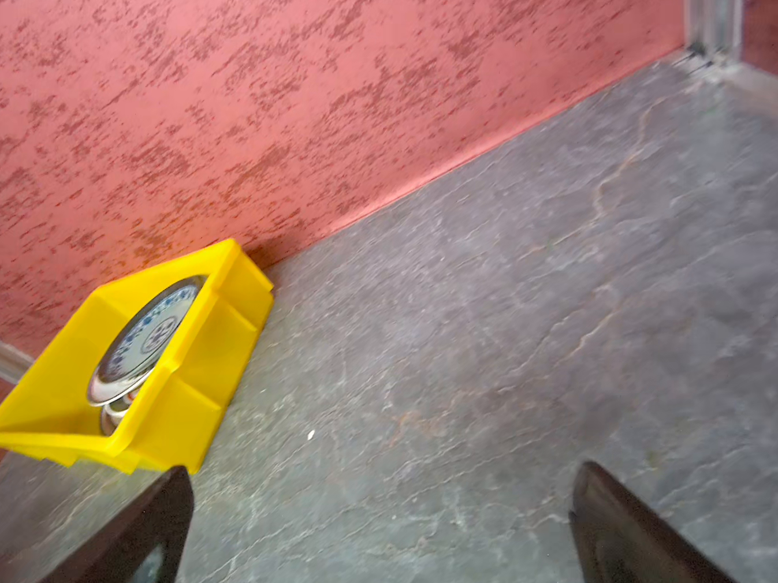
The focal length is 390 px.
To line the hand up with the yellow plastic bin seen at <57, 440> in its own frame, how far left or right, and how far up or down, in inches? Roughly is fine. The gripper should go 12 in to the left and 9 in down.
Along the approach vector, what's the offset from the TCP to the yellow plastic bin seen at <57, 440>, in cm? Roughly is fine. 21 cm more.
